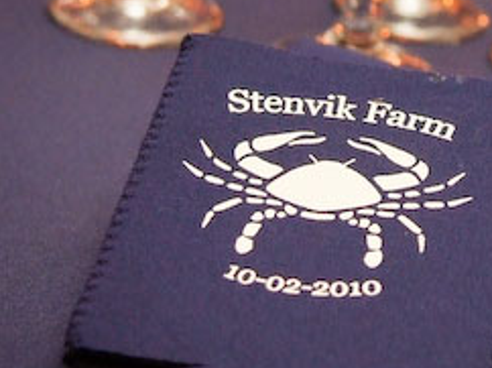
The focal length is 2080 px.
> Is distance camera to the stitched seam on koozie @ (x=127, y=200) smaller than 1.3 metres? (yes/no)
yes
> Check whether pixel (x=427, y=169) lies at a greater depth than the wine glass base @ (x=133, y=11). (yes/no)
no
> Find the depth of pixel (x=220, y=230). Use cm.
51.8 centimetres
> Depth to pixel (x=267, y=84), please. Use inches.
21.9 inches
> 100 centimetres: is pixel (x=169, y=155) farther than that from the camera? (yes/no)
no
